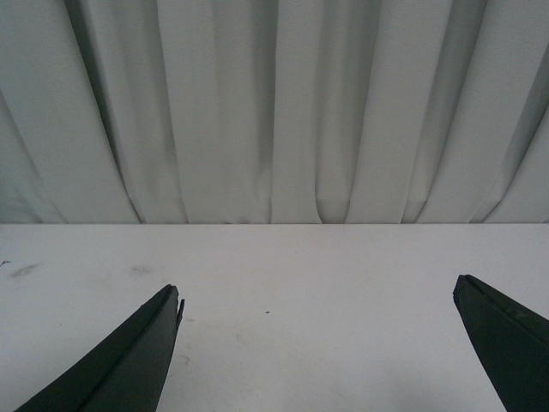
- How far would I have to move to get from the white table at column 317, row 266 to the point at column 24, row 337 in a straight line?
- roughly 15.2 in
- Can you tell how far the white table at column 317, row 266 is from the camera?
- roughly 20.3 in
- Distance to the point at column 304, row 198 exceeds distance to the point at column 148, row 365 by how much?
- roughly 19.0 in
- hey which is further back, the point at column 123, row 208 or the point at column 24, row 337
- the point at column 123, row 208
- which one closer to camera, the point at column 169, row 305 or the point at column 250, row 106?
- the point at column 169, row 305
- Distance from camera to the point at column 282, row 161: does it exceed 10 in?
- yes
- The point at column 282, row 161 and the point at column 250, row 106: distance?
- roughly 3.7 in
